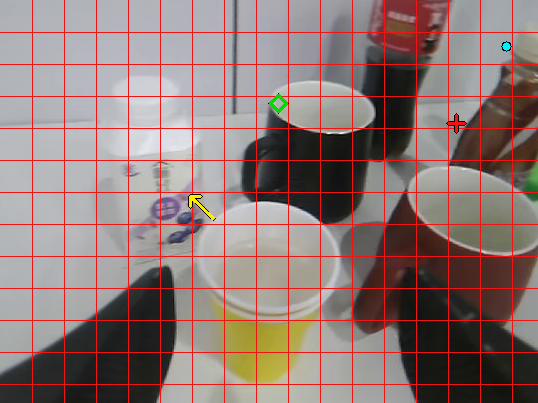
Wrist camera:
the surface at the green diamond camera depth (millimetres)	356
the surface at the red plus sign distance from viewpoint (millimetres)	523
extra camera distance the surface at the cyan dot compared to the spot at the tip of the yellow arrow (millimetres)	218
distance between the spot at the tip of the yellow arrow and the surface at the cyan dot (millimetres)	433
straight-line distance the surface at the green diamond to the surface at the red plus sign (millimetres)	268
